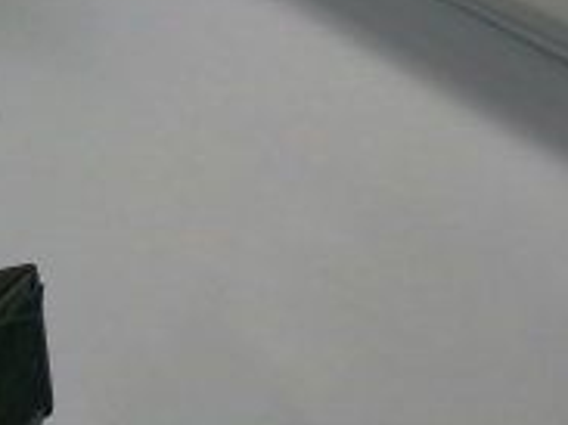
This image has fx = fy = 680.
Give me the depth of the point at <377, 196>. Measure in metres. Around 0.224 m.
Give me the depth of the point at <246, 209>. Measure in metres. Around 0.223 m.
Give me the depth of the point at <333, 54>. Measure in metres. Around 0.274 m.
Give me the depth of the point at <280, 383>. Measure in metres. Around 0.182 m.
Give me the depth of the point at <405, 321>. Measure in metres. Around 0.193 m.
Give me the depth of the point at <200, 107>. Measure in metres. Around 0.258 m.
